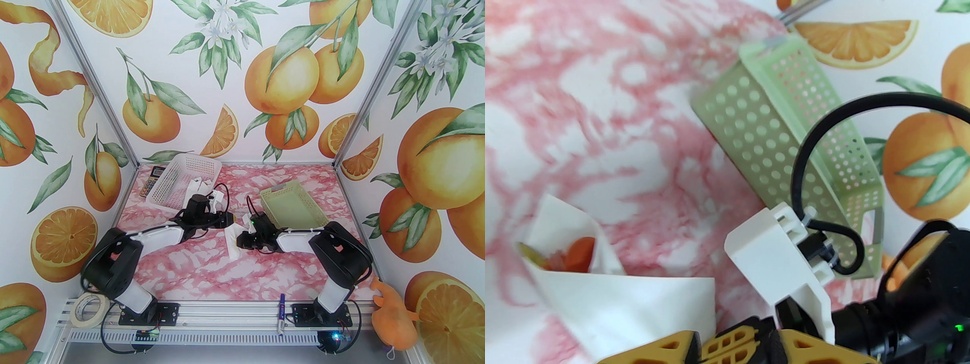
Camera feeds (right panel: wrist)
lateral move to align with the cutlery near (x=582, y=251) ... left: 86 mm
the cutlery near (x=582, y=251) axial distance ahead of gripper ... 58 mm
